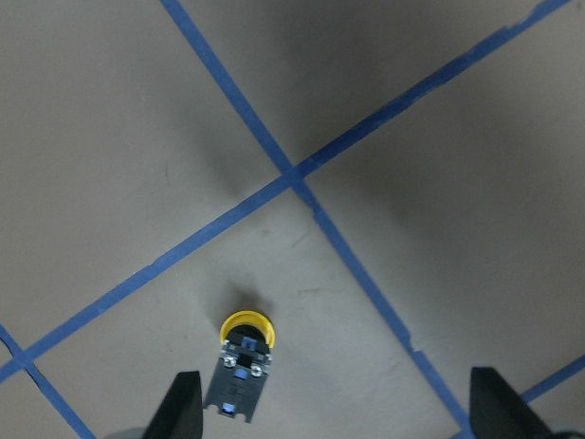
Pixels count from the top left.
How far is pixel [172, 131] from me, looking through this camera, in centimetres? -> 27.4 centimetres
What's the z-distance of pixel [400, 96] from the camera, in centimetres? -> 27.4 centimetres
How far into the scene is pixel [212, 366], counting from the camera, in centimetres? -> 29.7 centimetres
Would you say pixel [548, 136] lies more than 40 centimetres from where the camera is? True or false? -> False
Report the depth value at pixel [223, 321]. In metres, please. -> 0.293 metres
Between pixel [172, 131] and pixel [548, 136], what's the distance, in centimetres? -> 23.9 centimetres
